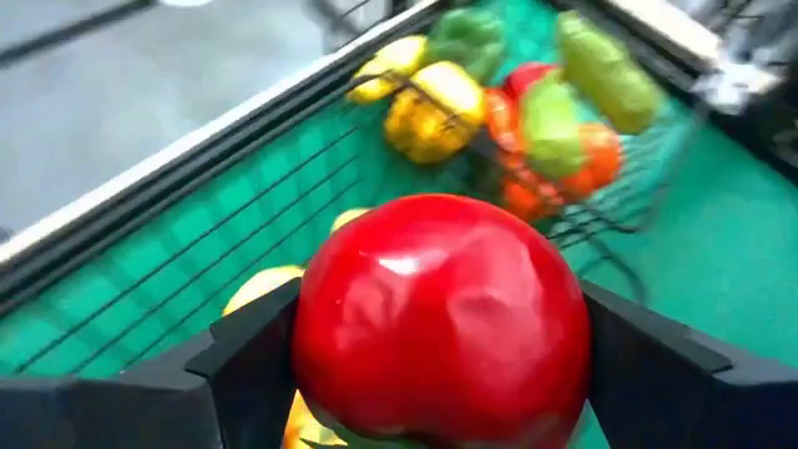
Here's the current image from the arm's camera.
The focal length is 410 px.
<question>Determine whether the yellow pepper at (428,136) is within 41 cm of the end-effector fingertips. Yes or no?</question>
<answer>Yes.</answer>
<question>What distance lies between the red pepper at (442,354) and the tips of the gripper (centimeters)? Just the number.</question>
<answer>3.7</answer>
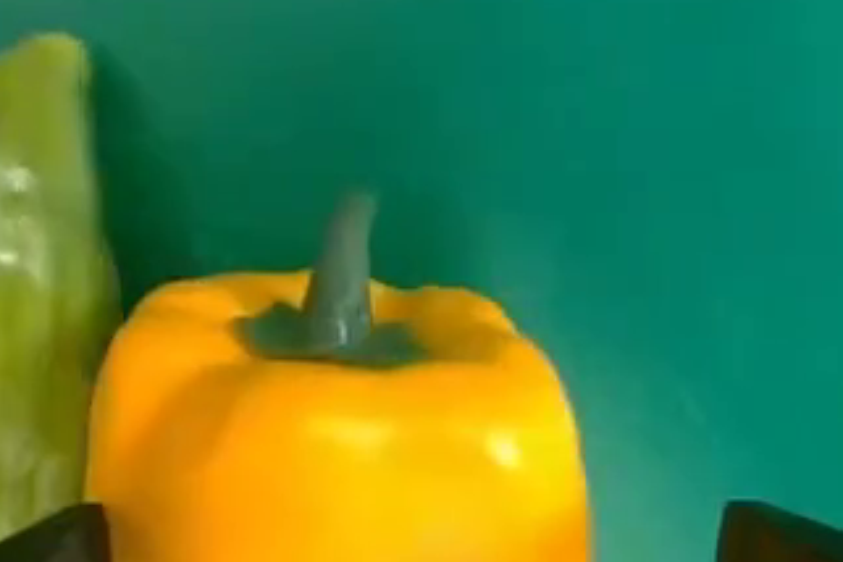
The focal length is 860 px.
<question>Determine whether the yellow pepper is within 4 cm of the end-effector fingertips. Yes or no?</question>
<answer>Yes.</answer>
